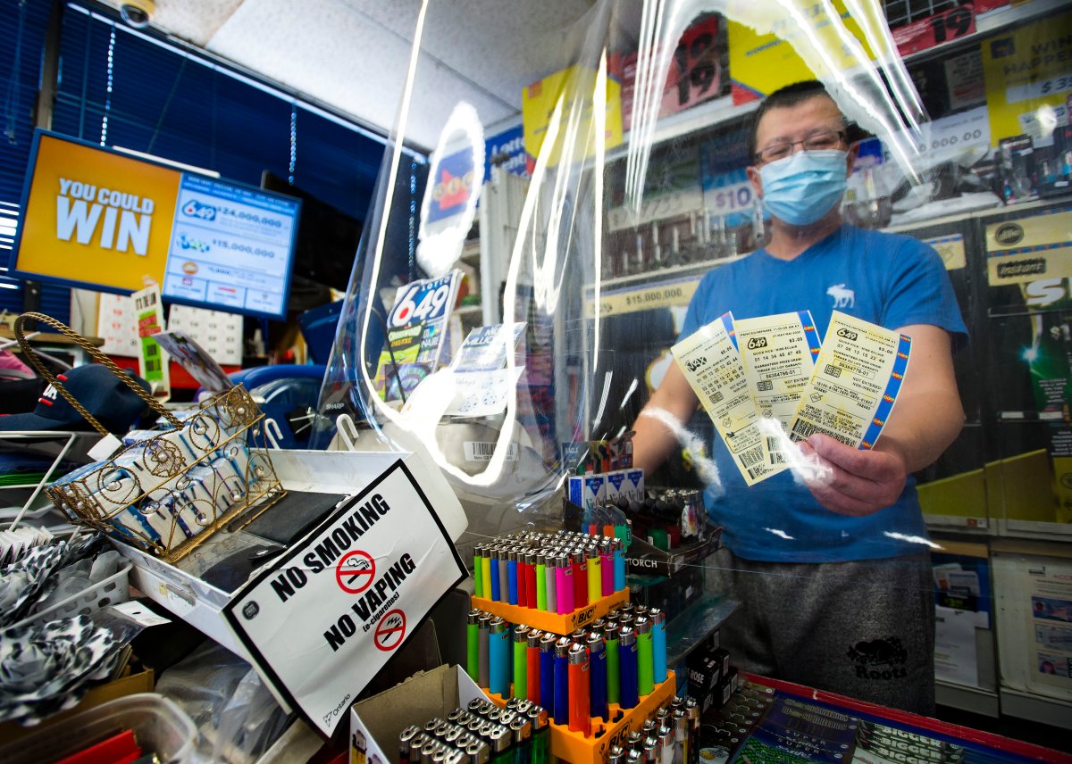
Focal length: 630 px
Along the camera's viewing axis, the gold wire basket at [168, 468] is 589 mm out.
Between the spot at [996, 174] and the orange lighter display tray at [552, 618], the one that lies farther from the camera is the spot at [996, 174].
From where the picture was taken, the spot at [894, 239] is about 785 mm away.
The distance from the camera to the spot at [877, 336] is 734 mm.
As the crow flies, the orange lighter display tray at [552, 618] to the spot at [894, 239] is 628 mm.
